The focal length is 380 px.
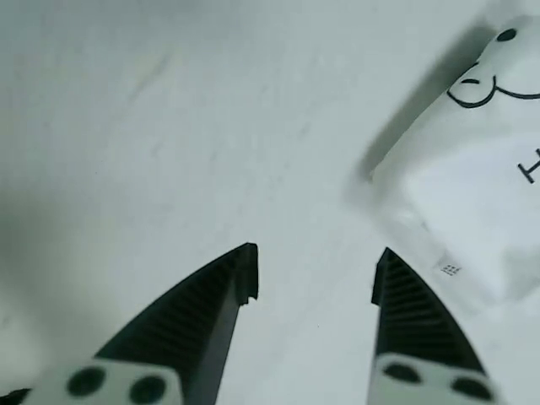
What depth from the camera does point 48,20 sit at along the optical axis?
0.708 feet

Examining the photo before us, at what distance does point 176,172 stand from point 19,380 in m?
0.187

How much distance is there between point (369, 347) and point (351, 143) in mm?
154

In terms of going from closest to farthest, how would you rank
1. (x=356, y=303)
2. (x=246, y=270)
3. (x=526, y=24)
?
(x=246, y=270) < (x=526, y=24) < (x=356, y=303)

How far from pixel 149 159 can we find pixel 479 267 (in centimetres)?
22.3

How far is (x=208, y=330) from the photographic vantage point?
9.1 cm

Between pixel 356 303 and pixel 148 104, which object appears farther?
pixel 356 303

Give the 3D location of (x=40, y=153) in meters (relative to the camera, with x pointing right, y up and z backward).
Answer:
(-0.145, 0.030, -0.232)

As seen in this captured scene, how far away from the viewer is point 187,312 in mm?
96

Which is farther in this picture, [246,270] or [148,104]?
[148,104]

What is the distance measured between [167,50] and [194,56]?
0.016 meters

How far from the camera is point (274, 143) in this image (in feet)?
0.802

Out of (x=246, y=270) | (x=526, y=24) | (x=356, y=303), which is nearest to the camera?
(x=246, y=270)

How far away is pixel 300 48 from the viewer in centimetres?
23.2

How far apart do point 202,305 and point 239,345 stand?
0.192 meters

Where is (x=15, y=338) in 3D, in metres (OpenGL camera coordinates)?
(-0.179, -0.092, -0.257)

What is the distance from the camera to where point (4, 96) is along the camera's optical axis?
0.223 meters

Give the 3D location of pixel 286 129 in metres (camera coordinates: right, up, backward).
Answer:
(0.005, 0.047, -0.243)

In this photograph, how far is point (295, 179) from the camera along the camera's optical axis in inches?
9.88

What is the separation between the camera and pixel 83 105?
0.749ft

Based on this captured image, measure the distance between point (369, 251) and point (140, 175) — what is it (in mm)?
162

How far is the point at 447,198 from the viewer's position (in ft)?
0.760
